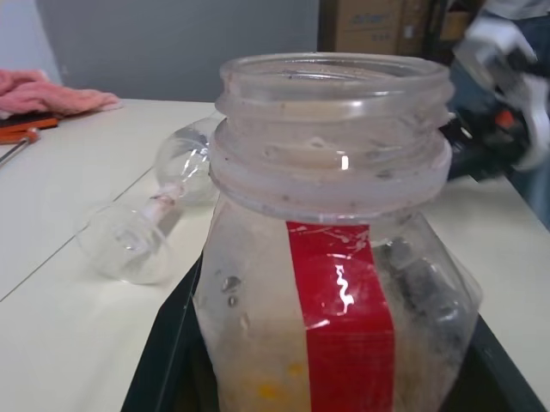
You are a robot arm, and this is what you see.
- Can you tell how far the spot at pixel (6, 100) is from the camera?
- 20.9 in
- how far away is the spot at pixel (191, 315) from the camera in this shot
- 2.5 in
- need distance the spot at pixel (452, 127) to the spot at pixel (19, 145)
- 21.0 in
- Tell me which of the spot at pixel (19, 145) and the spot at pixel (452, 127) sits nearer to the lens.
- the spot at pixel (452, 127)
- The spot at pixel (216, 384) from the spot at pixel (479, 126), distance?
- 10.0 in
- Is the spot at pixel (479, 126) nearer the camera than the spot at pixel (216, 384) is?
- nope
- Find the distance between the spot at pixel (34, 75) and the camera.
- 22.0 in
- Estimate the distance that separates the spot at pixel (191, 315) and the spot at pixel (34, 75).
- 26.6 in
